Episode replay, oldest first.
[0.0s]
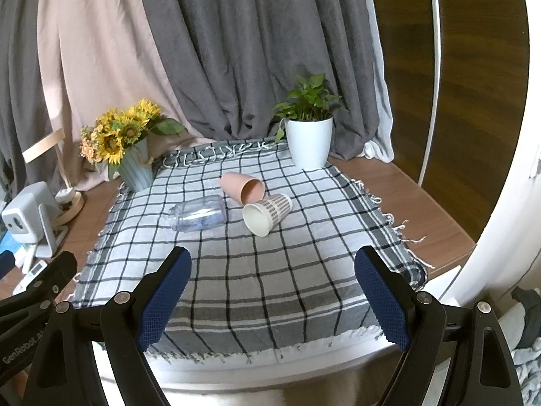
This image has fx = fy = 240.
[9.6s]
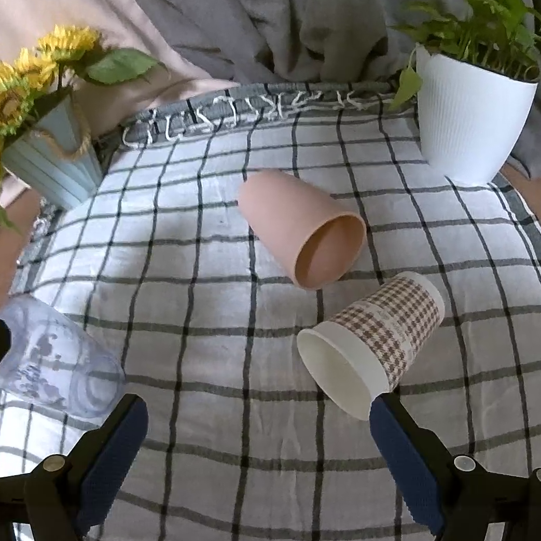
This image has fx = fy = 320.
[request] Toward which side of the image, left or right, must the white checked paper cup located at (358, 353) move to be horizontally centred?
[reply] left
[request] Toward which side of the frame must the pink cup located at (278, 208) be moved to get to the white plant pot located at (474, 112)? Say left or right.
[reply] right
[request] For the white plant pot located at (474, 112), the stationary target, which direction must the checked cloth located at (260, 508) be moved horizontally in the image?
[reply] right
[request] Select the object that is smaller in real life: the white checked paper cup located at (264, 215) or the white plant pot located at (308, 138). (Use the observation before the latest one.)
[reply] the white checked paper cup
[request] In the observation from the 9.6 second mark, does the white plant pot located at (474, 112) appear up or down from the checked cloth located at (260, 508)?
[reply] up
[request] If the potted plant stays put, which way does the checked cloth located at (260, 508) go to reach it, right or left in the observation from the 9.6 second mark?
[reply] right
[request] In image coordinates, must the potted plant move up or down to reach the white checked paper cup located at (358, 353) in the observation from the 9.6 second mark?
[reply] down
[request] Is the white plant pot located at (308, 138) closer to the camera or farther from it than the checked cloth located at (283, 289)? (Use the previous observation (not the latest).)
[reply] farther
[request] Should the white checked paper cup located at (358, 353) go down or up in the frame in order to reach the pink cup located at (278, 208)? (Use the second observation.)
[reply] up
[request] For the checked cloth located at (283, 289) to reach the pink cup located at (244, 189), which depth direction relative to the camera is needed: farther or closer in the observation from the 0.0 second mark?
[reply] farther
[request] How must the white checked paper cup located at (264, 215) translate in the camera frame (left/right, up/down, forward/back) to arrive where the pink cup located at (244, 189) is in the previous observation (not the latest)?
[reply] left by 5.1 centimeters, up by 4.8 centimeters, forward by 12.4 centimeters
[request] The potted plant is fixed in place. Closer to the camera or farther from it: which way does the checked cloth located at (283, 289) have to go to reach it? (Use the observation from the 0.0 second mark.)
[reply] farther
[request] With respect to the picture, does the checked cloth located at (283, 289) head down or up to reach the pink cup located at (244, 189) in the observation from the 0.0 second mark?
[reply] up
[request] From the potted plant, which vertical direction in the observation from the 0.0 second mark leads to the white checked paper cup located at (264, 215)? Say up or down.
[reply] down
